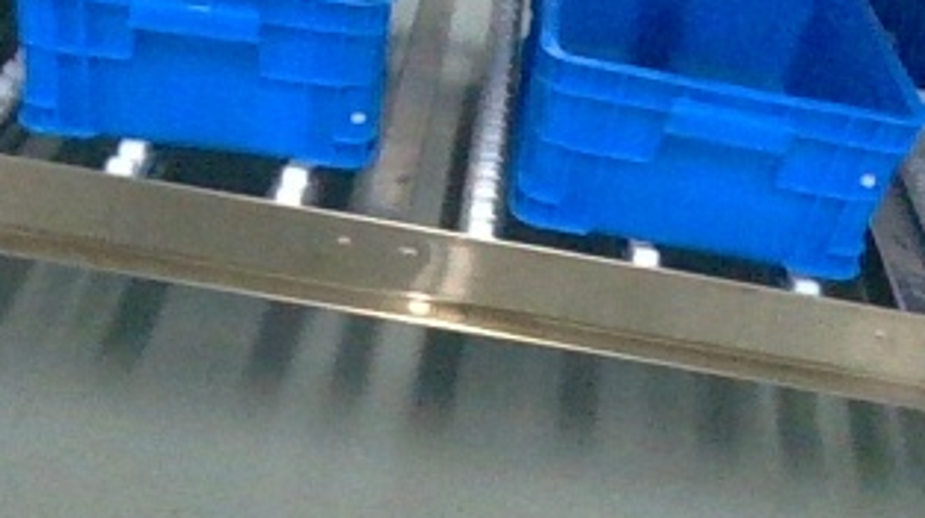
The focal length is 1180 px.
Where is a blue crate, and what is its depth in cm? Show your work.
Location: (720, 104)
Opposite edges: (529, 55), (921, 126)
Span in the image = √((921 − 529)² + (126 − 55)²) = 398 px
Physical span ≈ 32.3 cm
Distance from the camera = focal length × physical span / span in the image = 1180 × 32.3 / 398 = 95.8 cm
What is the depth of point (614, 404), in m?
1.366
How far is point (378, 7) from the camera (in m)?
0.949
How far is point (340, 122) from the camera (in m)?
1.030
